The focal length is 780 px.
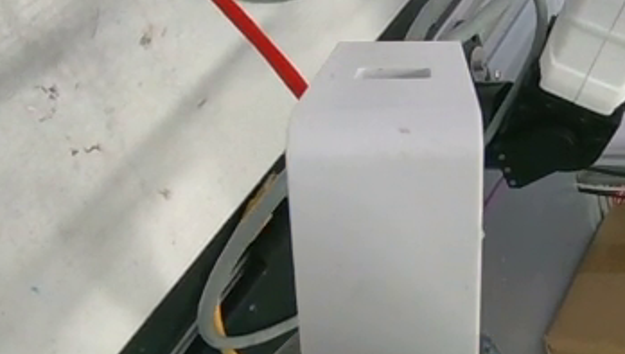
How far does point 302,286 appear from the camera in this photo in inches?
3.72

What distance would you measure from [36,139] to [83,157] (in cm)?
2.3

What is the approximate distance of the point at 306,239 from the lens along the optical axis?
93 millimetres

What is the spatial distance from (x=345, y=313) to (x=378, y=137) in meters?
0.022

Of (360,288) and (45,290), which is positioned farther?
(45,290)

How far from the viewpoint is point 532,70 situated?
453 mm

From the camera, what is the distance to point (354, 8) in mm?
503

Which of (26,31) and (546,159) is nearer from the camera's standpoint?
(26,31)

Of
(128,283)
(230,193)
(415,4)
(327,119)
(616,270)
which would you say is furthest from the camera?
(616,270)

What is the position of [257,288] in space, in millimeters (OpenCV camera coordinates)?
(-29, 61, 429)

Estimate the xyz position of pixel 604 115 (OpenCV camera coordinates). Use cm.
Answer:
(17.3, -3.7, 44.6)

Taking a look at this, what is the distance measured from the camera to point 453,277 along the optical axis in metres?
0.091

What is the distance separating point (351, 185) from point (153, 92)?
29.9 cm

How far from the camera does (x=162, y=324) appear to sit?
1.248 feet

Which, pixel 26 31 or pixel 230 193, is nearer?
pixel 26 31

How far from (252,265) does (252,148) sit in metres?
0.063

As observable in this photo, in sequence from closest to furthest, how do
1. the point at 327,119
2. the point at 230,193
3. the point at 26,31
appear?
the point at 327,119
the point at 26,31
the point at 230,193

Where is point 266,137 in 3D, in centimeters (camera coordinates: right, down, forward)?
(-2.3, -2.1, 43.8)

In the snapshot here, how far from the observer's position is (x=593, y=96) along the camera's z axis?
0.439m

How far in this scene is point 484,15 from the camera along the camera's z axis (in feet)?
2.118

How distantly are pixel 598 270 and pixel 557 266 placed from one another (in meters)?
0.072

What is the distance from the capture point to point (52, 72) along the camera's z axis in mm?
335
